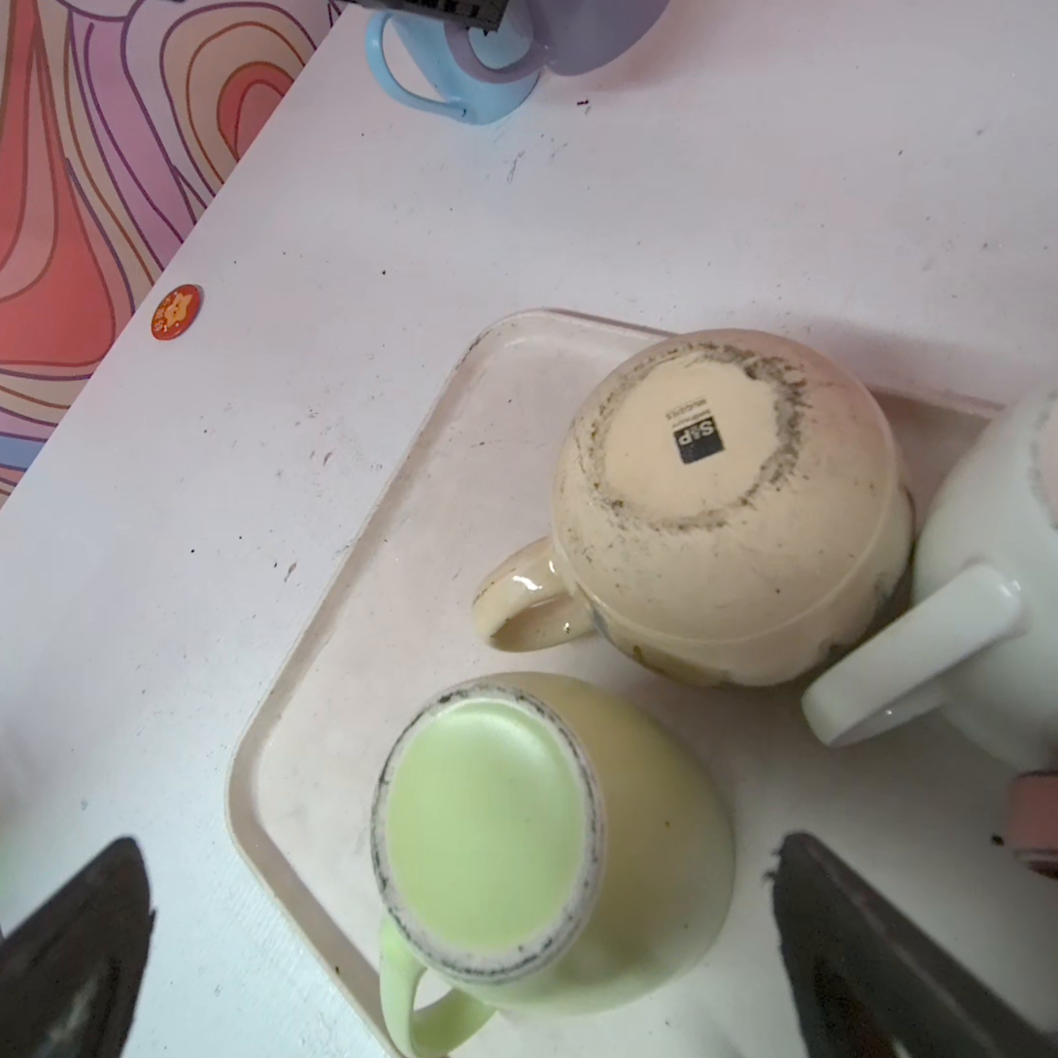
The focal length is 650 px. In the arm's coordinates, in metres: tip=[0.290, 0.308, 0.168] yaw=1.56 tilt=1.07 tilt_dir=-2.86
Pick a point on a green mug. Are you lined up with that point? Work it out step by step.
Green mug: at (494, 828)
Where the gripper would land if it went straight down: (558, 880)
Offset right in the image: about -0.014 m
Offset up in the image: about 0.010 m
Image right, in the arm's axes = (cos(yaw), sin(yaw)) = (cos(1.56), sin(1.56)) = (0.011, 1.000)
Image up, in the arm's axes = (-sin(yaw), cos(yaw)) = (-1.000, 0.011)
Move = offset right * image right + offset up * image up = -0.014 * (0.011, 1.000) + 0.010 * (-1.000, 0.011) = (-0.010, -0.014) m
Goal = tip + move = (0.290, 0.308) + (-0.010, -0.014) = (0.280, 0.294) m
Length of the move = sqrt((-0.010)^2 + (-0.014)^2) = 0.017 m
Lined up (within 0.02 m)? 0.017 < 0.02, so yes
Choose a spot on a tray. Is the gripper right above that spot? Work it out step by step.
Tray: at (324, 626)
Where the gripper would land if it went straight down: (558, 880)
Offset right in the image: about -0.142 m
Offset up in the image: about 0.106 m
Image right, in the arm's axes = (cos(yaw), sin(yaw)) = (cos(1.56), sin(1.56)) = (0.011, 1.000)
Image up, in the arm's axes = (-sin(yaw), cos(yaw)) = (-1.000, 0.011)
Move = offset right * image right + offset up * image up = -0.142 * (0.011, 1.000) + 0.106 * (-1.000, 0.011) = (-0.108, -0.141) m
Goal = tip + move = (0.290, 0.308) + (-0.108, -0.141) = (0.182, 0.167) m
Length of the move = sqrt((-0.108)^2 + (-0.141)^2) = 0.178 m
Lined up (within 0.02 m)? 0.178 >= 0.02, so no
